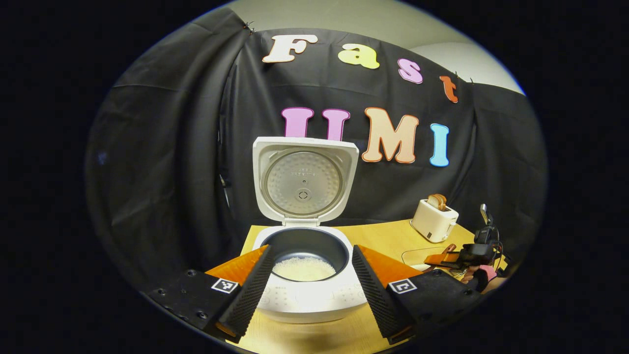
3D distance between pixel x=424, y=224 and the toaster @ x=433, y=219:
7.2 centimetres
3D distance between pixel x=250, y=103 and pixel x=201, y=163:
37.3 centimetres
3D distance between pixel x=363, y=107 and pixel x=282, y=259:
76.4 centimetres
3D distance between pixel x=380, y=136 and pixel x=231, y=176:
72.0 centimetres
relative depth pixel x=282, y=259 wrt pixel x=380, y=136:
-27.0 centimetres
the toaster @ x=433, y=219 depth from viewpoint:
51.5 centimetres
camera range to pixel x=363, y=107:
63.9 centimetres
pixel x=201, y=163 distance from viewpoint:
49.8 centimetres
